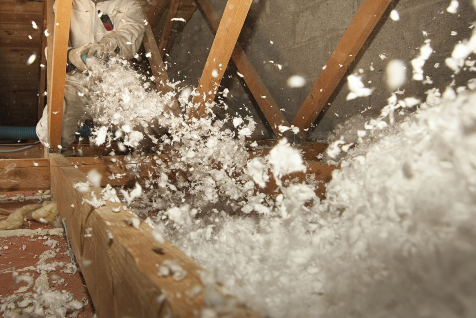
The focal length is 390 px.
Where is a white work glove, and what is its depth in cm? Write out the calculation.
Pixel: (103, 48)
Edges: (87, 53), (117, 44)
Size in the image = sqrt((117 - 87)^2 + (53 - 44)^2) = 31 px
True size ≈ 18.8 cm
Distance from the camera = focal length * true size / size in the image = 390 * 18.8 / 31 = 236.5 cm
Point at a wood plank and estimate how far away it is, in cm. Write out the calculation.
Pixel: (159, 69)
Edges: (144, 26), (176, 115)
Size in the image = sqrt((176 - 144)^2 + (115 - 26)^2) = 95 px
True size ≈ 61.4 cm
Distance from the camera = focal length * true size / size in the image = 390 * 61.4 / 95 = 252.1 cm
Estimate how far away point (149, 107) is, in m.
2.211
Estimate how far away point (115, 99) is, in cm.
233.7
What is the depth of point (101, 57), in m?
2.362
